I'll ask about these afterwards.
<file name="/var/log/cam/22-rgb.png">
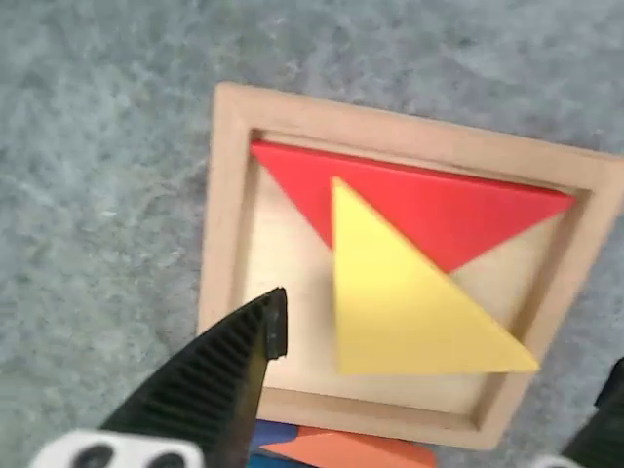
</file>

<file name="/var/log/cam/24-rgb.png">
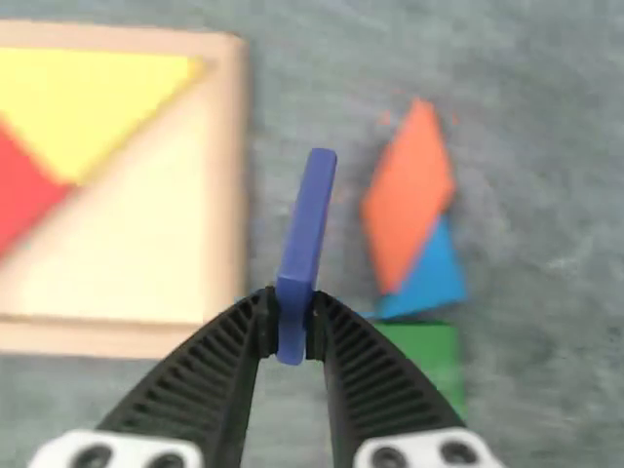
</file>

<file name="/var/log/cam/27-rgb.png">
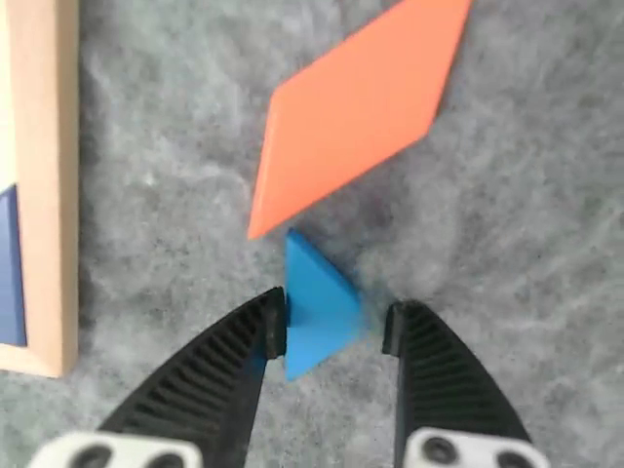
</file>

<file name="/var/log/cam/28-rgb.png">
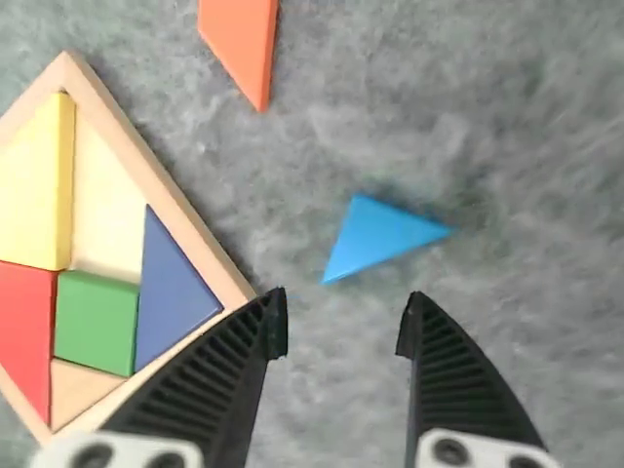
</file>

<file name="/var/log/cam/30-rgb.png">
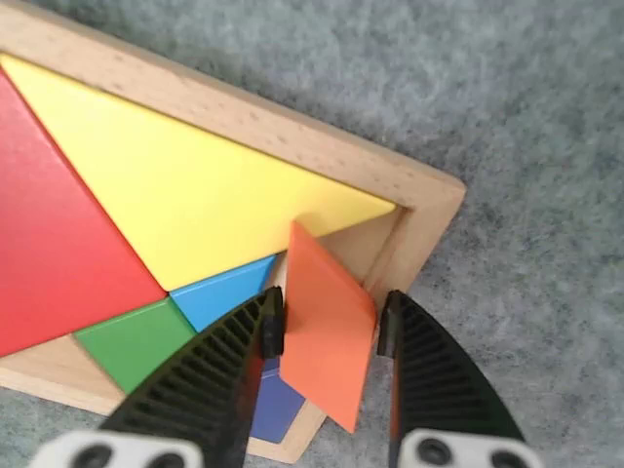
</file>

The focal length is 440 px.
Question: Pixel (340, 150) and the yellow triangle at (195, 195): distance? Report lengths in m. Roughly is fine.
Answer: 0.04

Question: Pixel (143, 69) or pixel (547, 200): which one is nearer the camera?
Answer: pixel (143, 69)

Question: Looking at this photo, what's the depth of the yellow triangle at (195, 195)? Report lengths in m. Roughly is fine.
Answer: 0.11

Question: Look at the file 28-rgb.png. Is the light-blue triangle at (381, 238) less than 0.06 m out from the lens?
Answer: No.

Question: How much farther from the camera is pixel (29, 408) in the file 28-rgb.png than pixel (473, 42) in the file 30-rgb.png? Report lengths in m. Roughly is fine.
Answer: 0.09

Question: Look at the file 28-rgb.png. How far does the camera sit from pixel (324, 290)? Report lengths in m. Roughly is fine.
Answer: 0.16

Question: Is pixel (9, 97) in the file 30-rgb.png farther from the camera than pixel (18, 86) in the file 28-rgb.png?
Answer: No.

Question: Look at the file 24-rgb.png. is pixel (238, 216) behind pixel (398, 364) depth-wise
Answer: Yes.

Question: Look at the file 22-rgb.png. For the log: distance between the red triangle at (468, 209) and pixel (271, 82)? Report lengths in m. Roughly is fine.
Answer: 0.07

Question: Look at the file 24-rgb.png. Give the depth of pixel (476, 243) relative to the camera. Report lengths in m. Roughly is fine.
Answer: 0.18

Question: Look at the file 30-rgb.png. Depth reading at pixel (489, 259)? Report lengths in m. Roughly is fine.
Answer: 0.13

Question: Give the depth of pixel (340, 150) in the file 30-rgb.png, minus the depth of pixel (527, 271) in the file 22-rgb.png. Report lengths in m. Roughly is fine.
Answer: -0.05

